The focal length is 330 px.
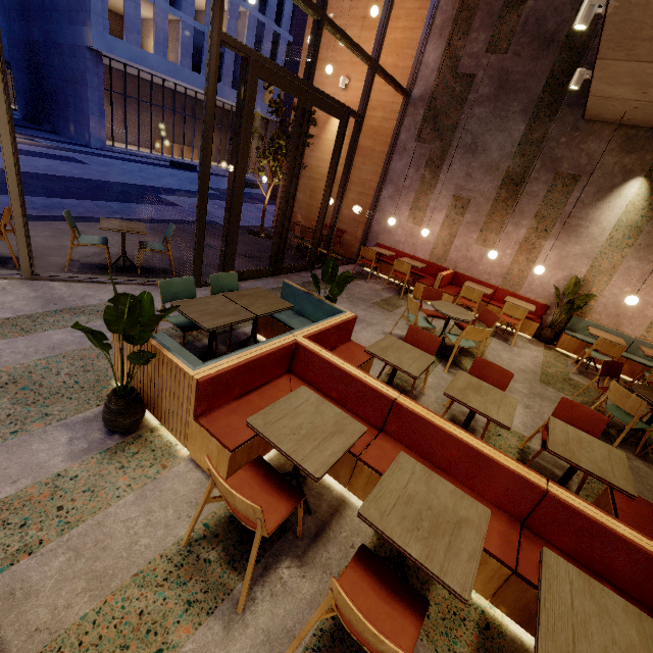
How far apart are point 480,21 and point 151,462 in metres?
10.6

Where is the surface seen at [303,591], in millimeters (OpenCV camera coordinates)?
(-147, 1696, 2092)

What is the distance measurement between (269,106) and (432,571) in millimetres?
10693

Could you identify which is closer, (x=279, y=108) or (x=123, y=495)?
(x=123, y=495)

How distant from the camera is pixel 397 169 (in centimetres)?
924

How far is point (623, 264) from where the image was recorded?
7.02m

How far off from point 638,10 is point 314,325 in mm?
4695

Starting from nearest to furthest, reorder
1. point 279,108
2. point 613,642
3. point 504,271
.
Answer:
point 613,642, point 504,271, point 279,108

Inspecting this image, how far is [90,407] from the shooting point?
2951 millimetres

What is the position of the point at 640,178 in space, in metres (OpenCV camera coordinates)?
(6.33, -3.00, 6.59)

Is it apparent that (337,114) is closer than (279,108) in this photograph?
Yes

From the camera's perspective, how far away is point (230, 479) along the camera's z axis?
2.15 m

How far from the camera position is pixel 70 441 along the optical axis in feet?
8.58

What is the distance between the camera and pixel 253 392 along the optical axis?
118 inches

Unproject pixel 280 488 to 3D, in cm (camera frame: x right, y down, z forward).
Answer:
(-31, 108, 218)

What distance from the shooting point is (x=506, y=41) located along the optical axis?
7.27m

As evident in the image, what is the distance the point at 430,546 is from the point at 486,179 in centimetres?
866

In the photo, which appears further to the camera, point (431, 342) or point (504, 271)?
point (504, 271)

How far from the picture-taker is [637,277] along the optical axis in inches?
274

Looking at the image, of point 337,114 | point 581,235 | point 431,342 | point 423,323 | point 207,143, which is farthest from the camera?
point 581,235

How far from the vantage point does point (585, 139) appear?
6.92 meters

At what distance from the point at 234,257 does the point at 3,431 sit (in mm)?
4294

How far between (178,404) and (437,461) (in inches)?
86.3
